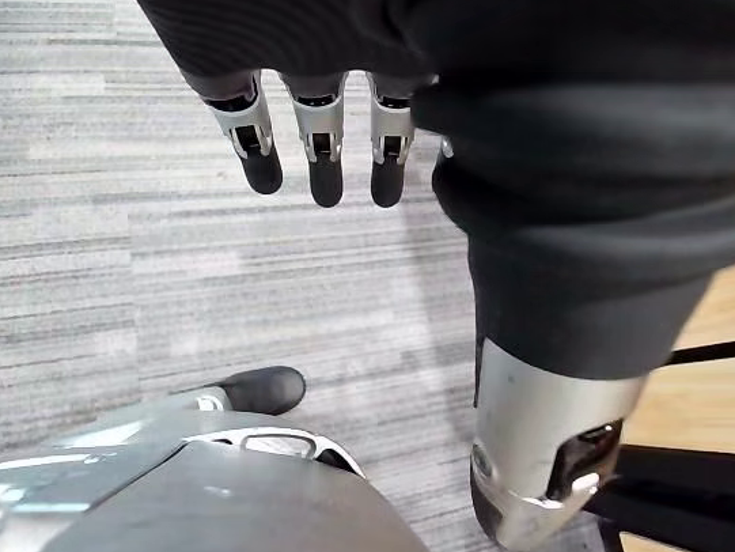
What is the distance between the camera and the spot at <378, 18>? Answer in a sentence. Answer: The spot at <378, 18> lies at roughly 6.5 centimetres from the camera.
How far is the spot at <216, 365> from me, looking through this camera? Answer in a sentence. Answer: The z-distance from the camera to the spot at <216, 365> is 57.0 centimetres.
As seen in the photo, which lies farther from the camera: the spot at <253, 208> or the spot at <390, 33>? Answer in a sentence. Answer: From the camera's viewpoint, the farther of the spot at <253, 208> and the spot at <390, 33> is the spot at <253, 208>.
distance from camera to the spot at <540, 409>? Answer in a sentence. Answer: The camera sees the spot at <540, 409> at a depth of 7.6 centimetres.
